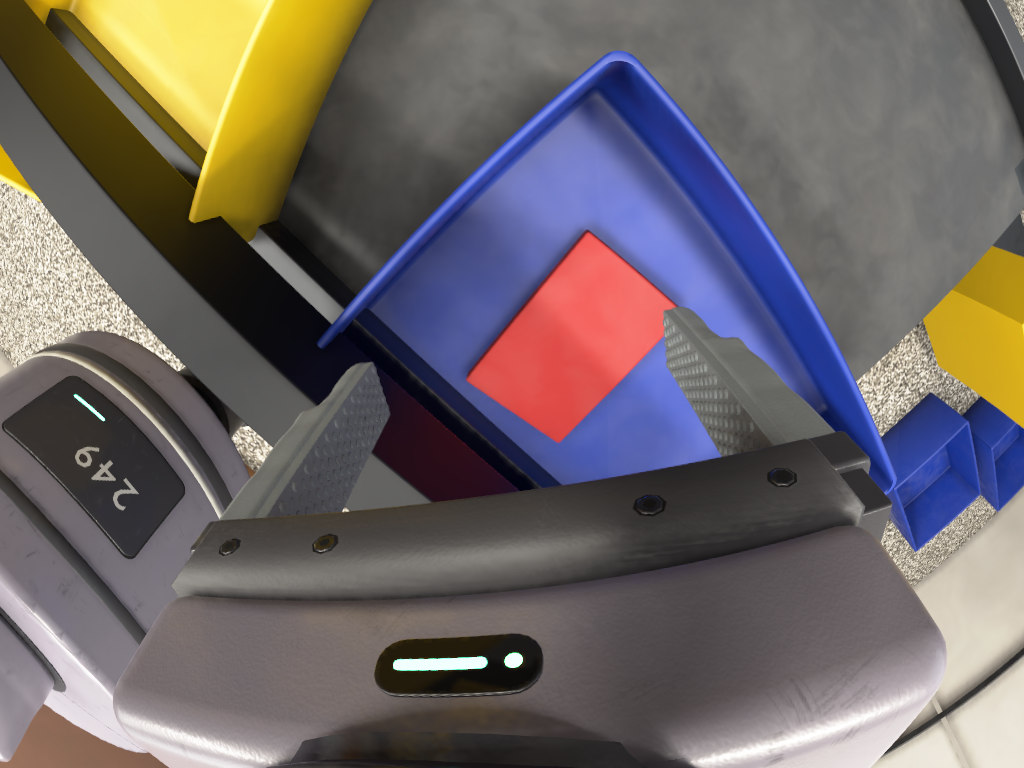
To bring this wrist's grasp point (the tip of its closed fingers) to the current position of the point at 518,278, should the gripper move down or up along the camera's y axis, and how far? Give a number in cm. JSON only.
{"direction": "up", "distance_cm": 6.6}

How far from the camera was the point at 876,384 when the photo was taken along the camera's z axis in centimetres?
130.6

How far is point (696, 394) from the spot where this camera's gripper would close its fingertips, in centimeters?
6.9

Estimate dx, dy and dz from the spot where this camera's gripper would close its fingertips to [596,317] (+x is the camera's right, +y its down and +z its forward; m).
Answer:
(0.055, -0.038, 0.148)

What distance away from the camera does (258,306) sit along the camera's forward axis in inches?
8.82

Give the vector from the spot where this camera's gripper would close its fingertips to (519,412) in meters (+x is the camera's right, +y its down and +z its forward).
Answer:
(0.003, 0.029, 0.187)

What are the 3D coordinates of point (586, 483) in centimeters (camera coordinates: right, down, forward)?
(1.2, 1.5, 7.5)

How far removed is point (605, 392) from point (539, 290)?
92mm

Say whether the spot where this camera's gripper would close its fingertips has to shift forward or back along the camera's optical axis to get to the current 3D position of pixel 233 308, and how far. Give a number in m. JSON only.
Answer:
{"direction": "forward", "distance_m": 0.021}

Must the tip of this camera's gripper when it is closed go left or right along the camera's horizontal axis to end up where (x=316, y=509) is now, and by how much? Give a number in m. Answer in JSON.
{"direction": "left", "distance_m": 0.056}

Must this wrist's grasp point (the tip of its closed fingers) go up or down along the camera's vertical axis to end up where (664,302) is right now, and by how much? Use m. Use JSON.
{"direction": "up", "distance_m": 0.048}

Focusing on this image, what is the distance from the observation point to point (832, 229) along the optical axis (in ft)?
1.050

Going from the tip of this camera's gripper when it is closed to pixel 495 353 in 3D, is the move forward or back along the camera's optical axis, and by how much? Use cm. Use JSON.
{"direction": "forward", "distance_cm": 16.6}

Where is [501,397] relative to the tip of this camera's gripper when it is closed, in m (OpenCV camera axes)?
(-0.011, 0.018, 0.182)

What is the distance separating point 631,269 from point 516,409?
134 mm

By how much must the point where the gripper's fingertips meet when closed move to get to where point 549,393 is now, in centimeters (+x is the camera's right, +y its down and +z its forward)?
(2.5, 1.5, 17.8)

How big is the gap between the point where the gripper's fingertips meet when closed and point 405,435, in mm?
100

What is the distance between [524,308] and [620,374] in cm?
8.5

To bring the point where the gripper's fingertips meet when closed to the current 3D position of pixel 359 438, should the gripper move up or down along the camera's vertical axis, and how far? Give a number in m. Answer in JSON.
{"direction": "down", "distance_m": 0.026}

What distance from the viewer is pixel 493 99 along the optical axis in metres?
0.294
